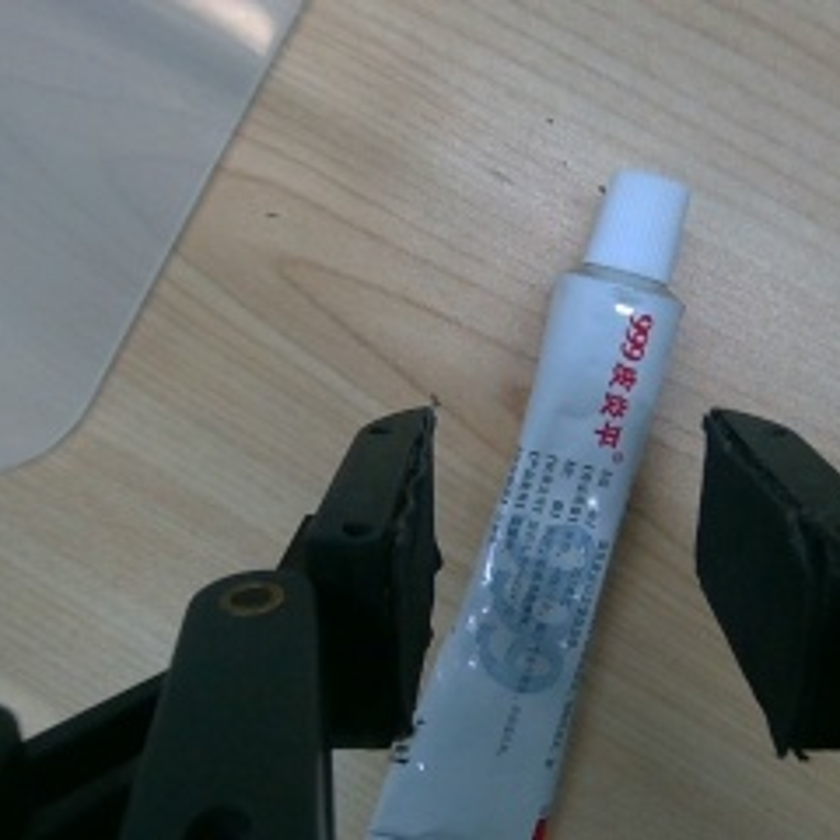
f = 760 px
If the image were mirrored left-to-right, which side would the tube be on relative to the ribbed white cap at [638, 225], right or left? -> right
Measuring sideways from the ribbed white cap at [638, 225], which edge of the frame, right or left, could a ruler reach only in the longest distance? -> left
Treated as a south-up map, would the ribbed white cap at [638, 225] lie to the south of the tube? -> yes
